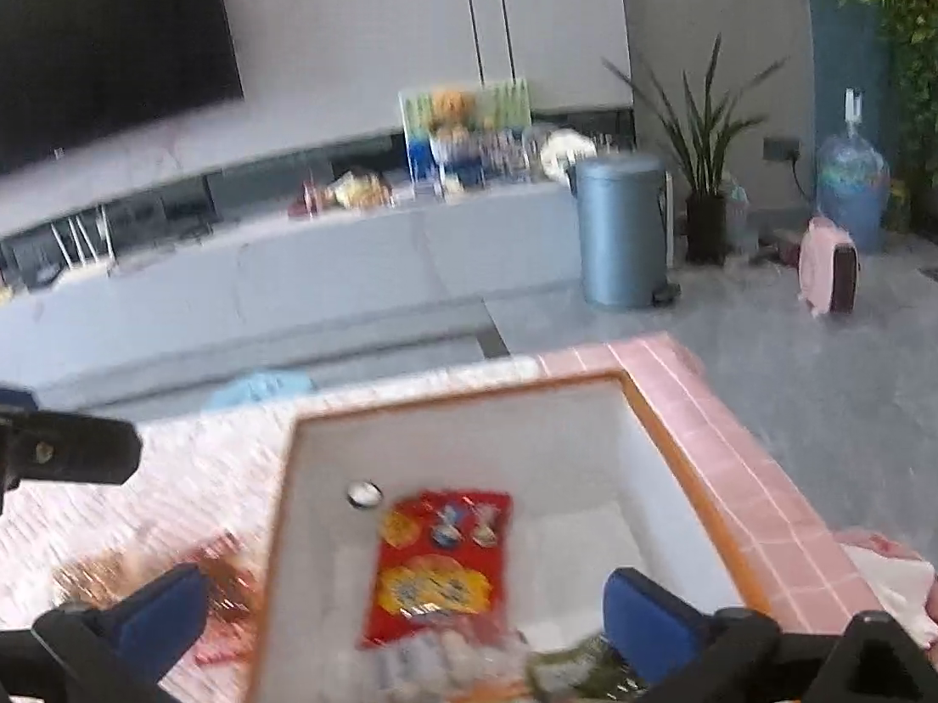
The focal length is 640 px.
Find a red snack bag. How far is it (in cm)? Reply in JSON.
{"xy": [439, 567], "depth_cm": 39.4}
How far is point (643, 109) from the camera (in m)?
1.786
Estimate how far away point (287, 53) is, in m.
1.620
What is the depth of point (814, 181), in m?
1.934
